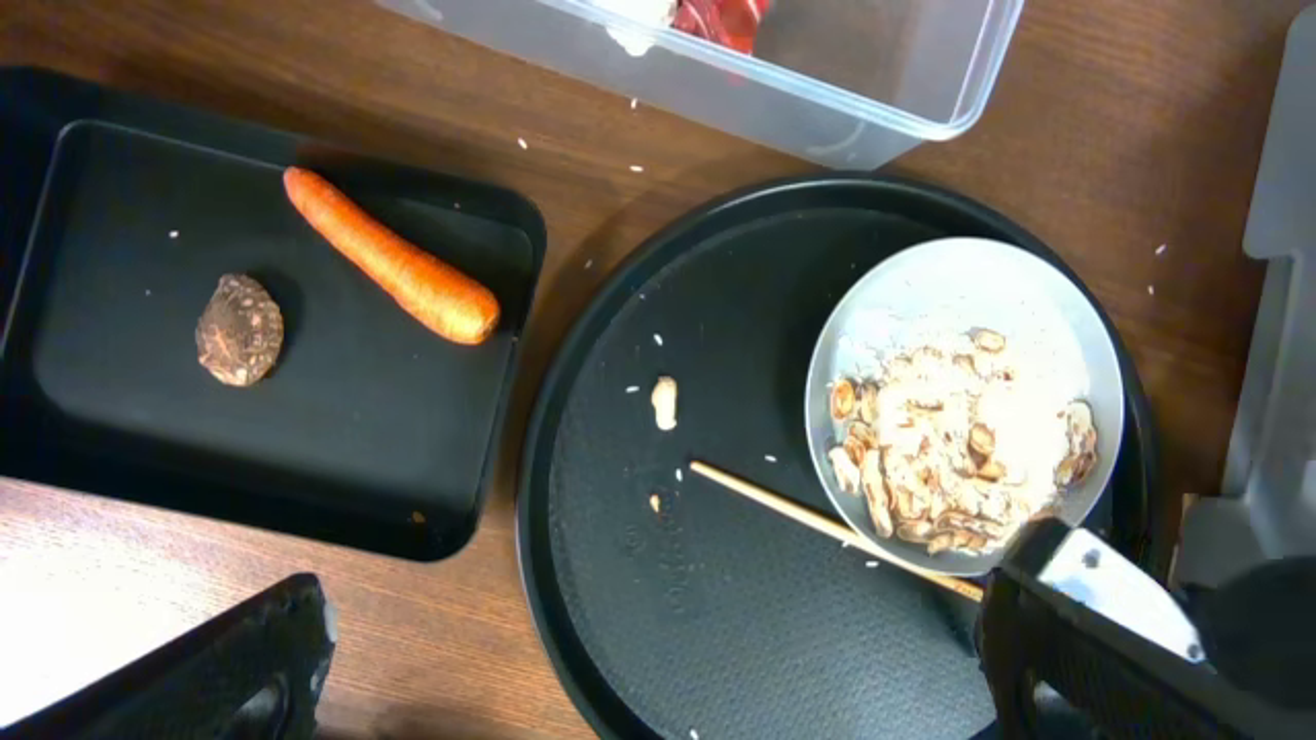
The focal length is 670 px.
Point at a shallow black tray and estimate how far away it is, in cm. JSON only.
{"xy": [124, 473], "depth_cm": 34.3}
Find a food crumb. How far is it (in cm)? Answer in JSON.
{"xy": [663, 403], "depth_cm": 37.1}
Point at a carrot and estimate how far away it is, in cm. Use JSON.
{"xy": [393, 255], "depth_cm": 33.5}
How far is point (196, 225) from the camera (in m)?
0.350
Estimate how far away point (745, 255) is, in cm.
37.7
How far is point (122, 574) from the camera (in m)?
0.344
